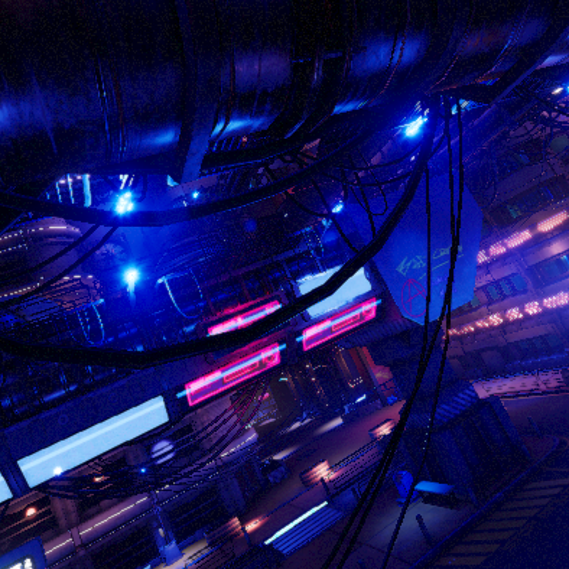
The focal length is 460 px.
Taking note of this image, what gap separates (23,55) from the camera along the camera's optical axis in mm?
2140

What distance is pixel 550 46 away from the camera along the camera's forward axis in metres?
4.00

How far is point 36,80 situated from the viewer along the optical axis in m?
2.23

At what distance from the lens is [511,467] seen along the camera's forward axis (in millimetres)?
21116

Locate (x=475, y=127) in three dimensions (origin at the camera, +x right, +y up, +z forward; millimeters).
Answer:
(10081, 8328, 23492)

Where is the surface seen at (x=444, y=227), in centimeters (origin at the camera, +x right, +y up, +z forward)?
(774, 287, 2222)

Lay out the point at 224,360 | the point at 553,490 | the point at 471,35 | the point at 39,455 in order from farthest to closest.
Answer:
the point at 553,490 → the point at 224,360 → the point at 39,455 → the point at 471,35

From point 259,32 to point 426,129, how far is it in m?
3.18

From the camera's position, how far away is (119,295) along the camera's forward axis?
1847 inches

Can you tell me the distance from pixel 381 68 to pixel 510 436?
2341 cm

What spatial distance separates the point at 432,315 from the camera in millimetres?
20531

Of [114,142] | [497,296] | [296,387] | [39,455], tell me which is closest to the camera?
[114,142]

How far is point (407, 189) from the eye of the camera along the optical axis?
4.87 meters

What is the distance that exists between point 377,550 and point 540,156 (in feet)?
87.6

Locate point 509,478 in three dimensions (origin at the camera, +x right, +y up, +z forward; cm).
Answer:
(962, -814, 2091)

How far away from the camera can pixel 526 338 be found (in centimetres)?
3473

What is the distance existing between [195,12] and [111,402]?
1551 cm

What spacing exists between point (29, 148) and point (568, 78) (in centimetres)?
591

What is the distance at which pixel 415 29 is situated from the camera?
10.8 ft

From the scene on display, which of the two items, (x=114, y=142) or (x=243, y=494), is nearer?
(x=114, y=142)

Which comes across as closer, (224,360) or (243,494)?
(224,360)

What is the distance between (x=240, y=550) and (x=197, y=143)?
30.1 meters

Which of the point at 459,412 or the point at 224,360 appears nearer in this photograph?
the point at 224,360
